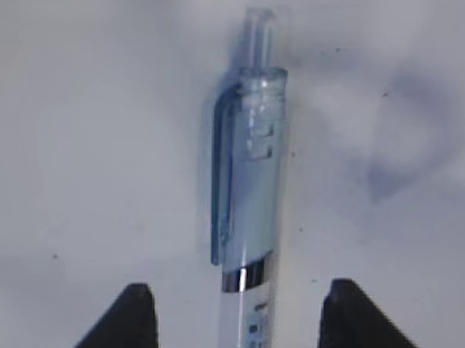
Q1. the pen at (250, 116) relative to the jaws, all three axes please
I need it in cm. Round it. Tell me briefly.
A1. 0 cm right, 3 cm up and 3 cm forward.

